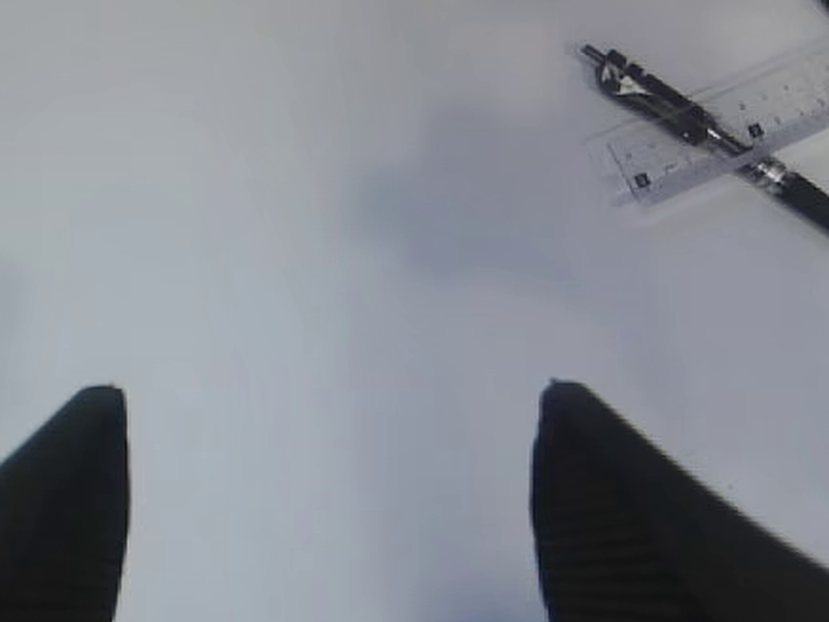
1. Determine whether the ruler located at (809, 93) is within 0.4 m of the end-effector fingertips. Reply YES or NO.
YES
